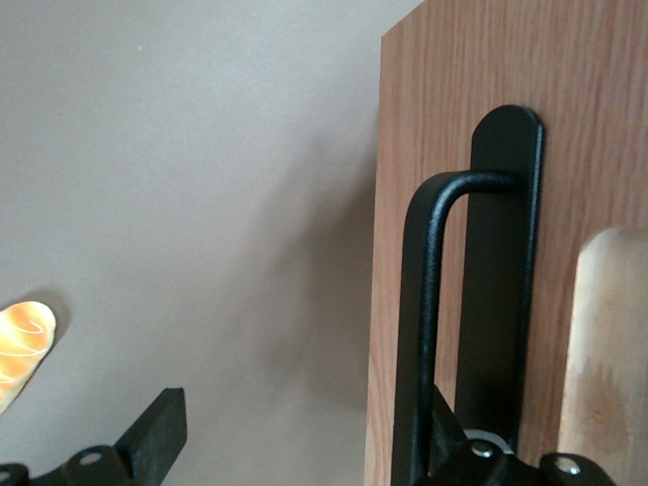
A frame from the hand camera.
From the camera, how far is the surface at (440, 360), in cm? Answer: Looks like 16.3 cm.
So how far is the surface at (562, 367) from the surface at (210, 111), in cm? Answer: The distance is about 31.3 cm.
Is the surface at (165, 250) farther from the camera than the surface at (562, 367)? (Y/N) Answer: Y
Compare the depth of the surface at (210, 111) and the surface at (159, 415). Which is farther? Answer: It would be the surface at (210, 111).
What's the distance from my viewpoint to the surface at (388, 362), in cm? Answer: Somewhere near 20.2 cm.
